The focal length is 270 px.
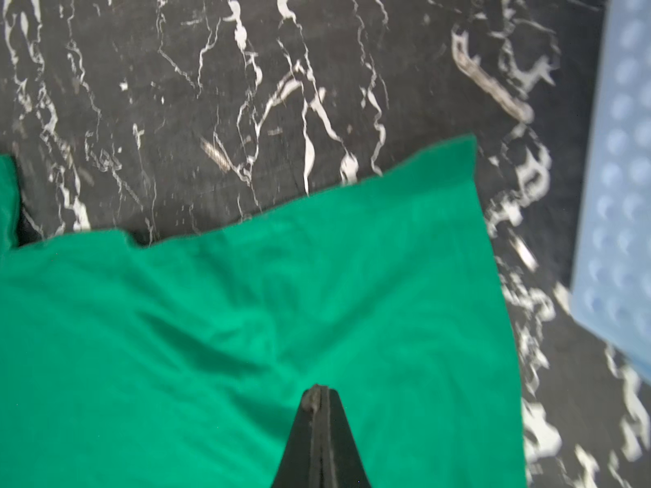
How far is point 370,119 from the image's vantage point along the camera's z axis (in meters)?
0.173

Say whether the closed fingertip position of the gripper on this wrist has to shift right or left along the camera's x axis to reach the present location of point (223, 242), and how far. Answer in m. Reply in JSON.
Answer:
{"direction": "left", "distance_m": 0.074}

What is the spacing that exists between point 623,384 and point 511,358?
6.1cm

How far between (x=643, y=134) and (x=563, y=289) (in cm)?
8.1

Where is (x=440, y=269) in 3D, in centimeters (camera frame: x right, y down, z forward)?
(7.3, 1.5, 17.3)

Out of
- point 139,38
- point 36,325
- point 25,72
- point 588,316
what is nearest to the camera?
point 588,316

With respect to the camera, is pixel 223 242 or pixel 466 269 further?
pixel 223 242

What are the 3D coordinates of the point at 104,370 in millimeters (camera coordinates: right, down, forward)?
(-191, 102, 232)

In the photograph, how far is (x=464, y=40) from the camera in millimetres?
159

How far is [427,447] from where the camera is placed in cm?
18.7

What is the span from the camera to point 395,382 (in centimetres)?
18.6

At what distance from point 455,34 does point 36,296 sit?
1.226ft

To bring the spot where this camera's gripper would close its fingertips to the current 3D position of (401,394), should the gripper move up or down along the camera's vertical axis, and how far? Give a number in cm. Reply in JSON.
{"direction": "down", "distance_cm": 4.4}

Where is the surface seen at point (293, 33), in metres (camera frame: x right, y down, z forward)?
(-0.020, -0.125, 0.176)

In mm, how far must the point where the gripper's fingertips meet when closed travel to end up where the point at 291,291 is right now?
103

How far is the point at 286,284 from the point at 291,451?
5.15 inches

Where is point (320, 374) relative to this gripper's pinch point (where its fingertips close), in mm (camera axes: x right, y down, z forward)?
(-3, 36, 101)

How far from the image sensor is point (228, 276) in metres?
0.201

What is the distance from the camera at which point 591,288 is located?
0.474 feet

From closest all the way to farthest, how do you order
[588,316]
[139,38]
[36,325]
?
[588,316] → [139,38] → [36,325]

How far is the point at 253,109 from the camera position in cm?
18.6

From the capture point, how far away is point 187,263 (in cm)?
20.6

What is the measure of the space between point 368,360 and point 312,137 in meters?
0.145

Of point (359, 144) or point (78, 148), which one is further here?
point (78, 148)

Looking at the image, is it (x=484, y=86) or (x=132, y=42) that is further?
(x=132, y=42)

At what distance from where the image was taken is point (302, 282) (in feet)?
0.627
